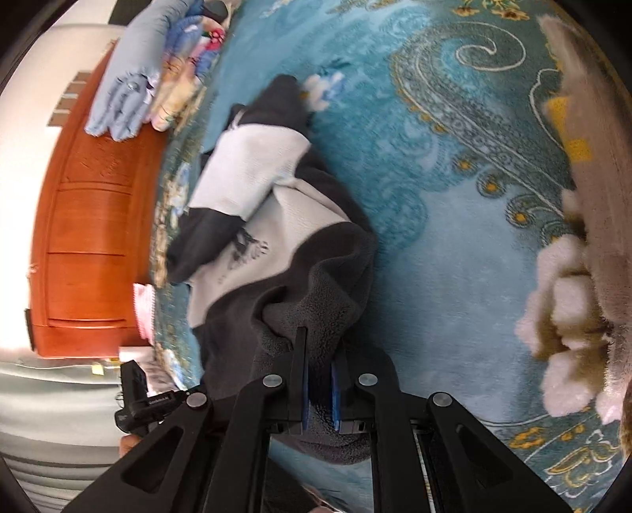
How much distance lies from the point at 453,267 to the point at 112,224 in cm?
108.8

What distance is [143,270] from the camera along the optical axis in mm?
822

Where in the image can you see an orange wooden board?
(91, 237)

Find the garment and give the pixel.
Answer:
(328, 268)

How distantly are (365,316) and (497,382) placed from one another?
0.118 meters

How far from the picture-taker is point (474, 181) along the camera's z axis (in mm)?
133

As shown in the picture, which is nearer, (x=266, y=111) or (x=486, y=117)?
(x=486, y=117)

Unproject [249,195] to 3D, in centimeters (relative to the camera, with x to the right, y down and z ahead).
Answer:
(-6.9, -7.9, 23.7)

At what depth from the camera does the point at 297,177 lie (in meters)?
0.211

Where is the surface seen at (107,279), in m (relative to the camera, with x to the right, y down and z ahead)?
(-0.821, 0.035, 0.698)

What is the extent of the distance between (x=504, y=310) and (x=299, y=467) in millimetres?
306

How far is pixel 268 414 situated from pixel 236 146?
0.930 feet

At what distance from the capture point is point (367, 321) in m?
0.191

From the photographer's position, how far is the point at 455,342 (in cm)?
14.1

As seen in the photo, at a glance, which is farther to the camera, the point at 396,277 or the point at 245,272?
the point at 245,272

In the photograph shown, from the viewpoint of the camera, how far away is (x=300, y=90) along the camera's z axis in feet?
0.865

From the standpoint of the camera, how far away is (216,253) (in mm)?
332

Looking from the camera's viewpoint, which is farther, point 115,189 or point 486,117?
point 115,189

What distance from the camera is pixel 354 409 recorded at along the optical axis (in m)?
0.069
